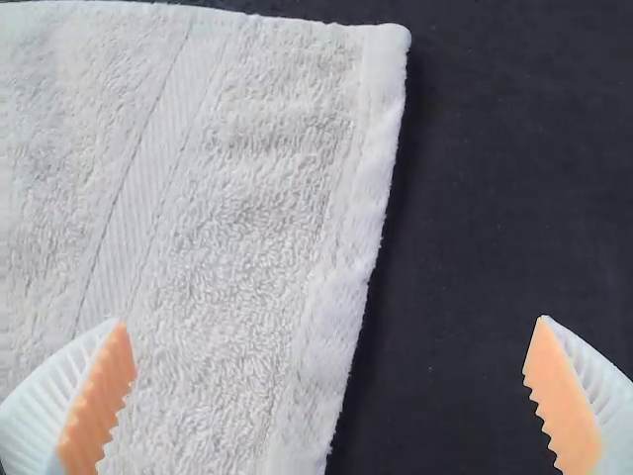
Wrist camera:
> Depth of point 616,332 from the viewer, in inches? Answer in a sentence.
Point 616,332 appears at a camera distance of 6.0 in.
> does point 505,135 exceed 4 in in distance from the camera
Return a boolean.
true
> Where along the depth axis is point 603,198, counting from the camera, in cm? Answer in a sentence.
The distance from the camera to point 603,198 is 16.6 cm.
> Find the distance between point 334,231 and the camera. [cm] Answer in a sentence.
The distance between the lens and point 334,231 is 16.1 cm.
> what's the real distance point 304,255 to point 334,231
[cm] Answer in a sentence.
The actual distance between point 304,255 and point 334,231 is close to 1.2 cm.
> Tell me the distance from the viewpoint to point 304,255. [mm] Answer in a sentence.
Point 304,255 sits 159 mm from the camera.
